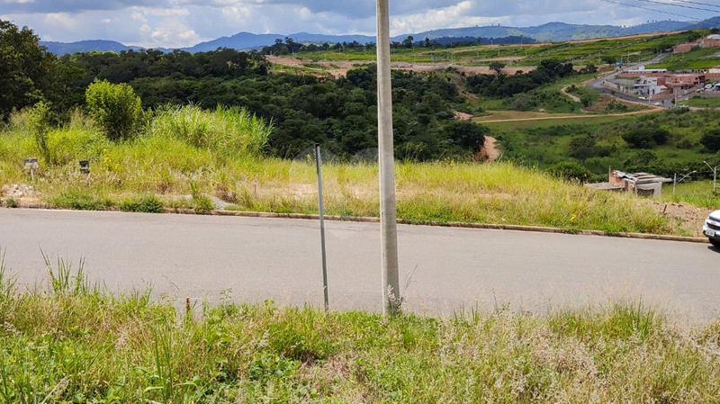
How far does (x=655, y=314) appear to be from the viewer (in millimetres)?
6899

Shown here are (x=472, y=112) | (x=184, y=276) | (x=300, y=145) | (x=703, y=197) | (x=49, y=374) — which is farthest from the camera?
(x=472, y=112)

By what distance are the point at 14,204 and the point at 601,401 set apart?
13410 mm

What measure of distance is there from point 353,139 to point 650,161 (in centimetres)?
3648

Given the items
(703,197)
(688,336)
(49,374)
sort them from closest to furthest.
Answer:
(49,374) → (688,336) → (703,197)

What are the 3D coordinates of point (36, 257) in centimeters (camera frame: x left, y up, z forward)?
(542, -93, 943)

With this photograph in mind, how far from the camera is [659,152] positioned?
6109cm

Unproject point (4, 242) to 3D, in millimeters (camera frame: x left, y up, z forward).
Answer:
(6484, -738, 10254)

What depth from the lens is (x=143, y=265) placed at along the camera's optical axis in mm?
9174

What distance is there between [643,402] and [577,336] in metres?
1.56

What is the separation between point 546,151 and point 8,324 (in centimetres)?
6049

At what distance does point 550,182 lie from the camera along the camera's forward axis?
16.8 metres

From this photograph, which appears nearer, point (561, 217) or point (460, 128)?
point (561, 217)

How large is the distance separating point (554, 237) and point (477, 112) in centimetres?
6207

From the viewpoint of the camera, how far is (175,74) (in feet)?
140

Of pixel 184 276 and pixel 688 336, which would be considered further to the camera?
pixel 184 276

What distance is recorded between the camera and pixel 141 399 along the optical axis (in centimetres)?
431

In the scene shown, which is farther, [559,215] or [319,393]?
[559,215]

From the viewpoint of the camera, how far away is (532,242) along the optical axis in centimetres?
1224

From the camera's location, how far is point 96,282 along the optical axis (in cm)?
741

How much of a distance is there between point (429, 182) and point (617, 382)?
37.9 ft

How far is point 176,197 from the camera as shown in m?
14.0

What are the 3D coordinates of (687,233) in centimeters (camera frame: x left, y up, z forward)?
(-791, -76, 1404)
